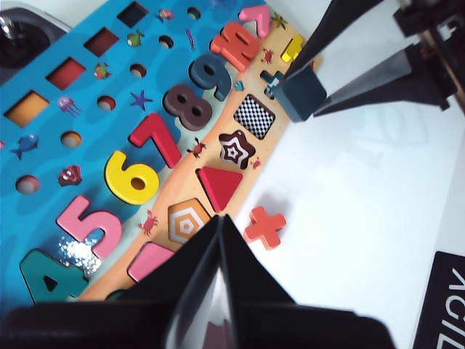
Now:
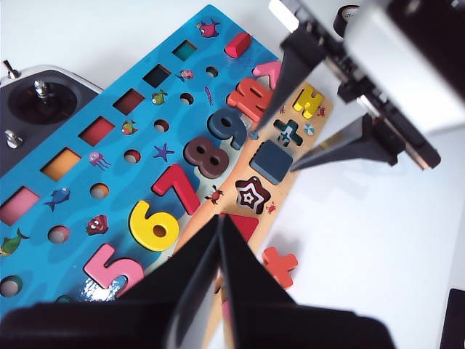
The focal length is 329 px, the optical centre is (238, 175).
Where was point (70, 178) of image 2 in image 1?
[38, 124]
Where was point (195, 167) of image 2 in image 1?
[176, 118]
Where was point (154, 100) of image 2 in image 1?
[130, 42]
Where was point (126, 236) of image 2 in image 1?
[101, 188]
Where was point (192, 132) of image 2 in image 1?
[172, 79]
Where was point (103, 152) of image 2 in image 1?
[74, 97]
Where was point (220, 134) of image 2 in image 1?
[203, 83]
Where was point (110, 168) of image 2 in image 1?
[81, 115]
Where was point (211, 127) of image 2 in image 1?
[193, 75]
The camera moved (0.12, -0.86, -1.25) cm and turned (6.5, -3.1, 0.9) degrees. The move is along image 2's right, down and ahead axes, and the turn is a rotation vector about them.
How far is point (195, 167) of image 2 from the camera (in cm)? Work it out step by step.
In image 1: (176, 118)
Lens distortion: small
Without the rotation = (176, 118) rotated by (-6.5, 3.1, -0.9) degrees = (194, 157)
Disparity in y = 157 - 167 = -10 px
Pixels from centre = 157 - 175 = -18 px
Depth = (focal length * move down - pixels from centre * move ahead) / disparity = (329 * (-0.86) - (-18) * (-1.25)) / (-10) = (-282.94 - 22.5) / (-10) = -305.44 / (-10) = 30.5 cm
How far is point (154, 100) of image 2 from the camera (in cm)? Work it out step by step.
In image 1: (130, 42)
Lens distortion: small
Without the rotation = (130, 42) rotated by (-6.5, 3.1, -0.9) degrees = (151, 87)
Disparity in y = 87 - 100 = -13 px
Pixels from centre = 87 - 175 = -88 px
Depth = (focal length * move down - pixels from centre * move ahead) / disparity = (329 * (-0.86) - (-88) * (-1.25)) / (-13) = (-282.94 - 110) / (-13) = -392.94 / (-13) = 30.2 cm
